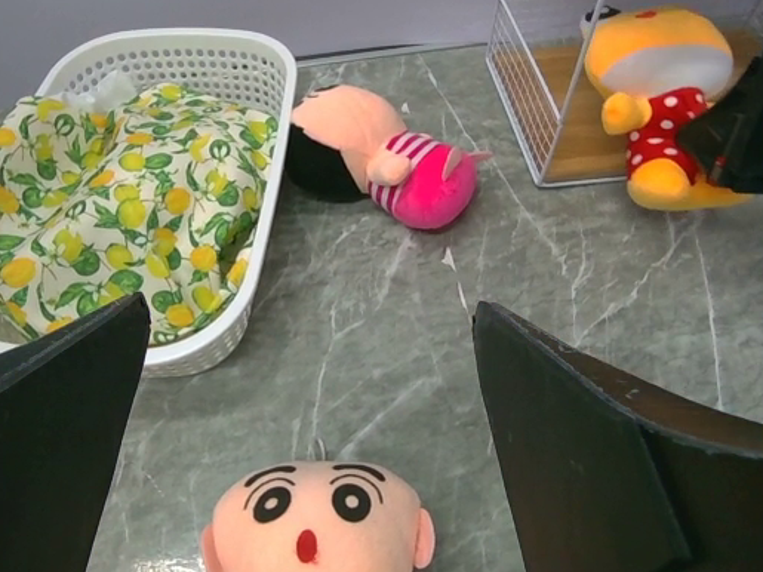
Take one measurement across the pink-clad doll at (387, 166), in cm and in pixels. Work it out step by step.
Actual size ≈ 16.2 cm
Opposite edges: (293, 119), (466, 205)
Size in pixels = √((466 − 293)² + (205 − 119)²) = 193 px
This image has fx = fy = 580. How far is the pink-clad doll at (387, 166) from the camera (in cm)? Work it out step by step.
Depth = focal length × actual size ÷ size in pixels = 580 × 16.2 ÷ 193 = 48.7 cm
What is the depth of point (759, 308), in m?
0.460
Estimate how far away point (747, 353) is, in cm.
43.9
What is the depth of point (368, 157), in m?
0.491
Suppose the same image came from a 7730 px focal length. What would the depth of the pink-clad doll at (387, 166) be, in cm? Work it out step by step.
Depth = focal length × actual size ÷ size in pixels = 7730 × 16.2 ÷ 193 = 648.8 cm
